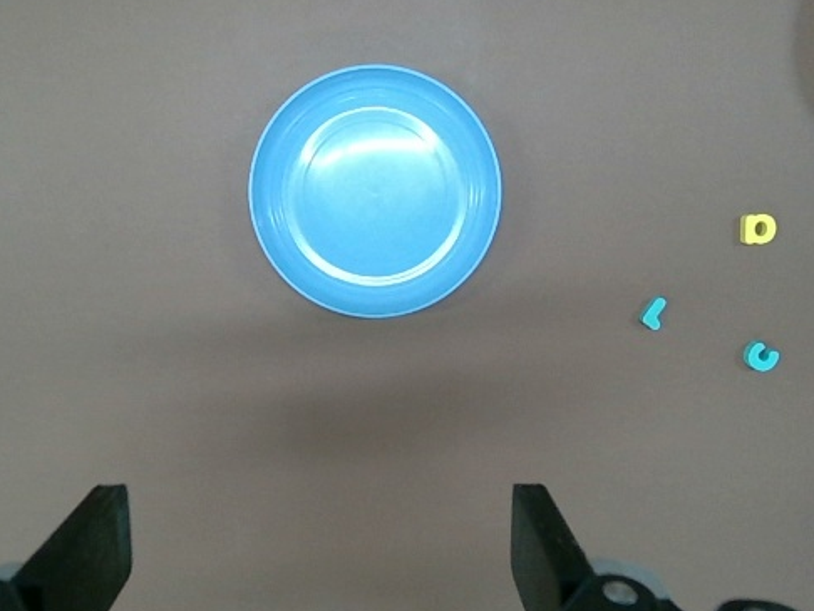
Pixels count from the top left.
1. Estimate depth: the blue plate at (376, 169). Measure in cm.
Approximately 52cm.
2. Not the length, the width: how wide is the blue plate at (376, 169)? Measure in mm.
Approximately 198mm.
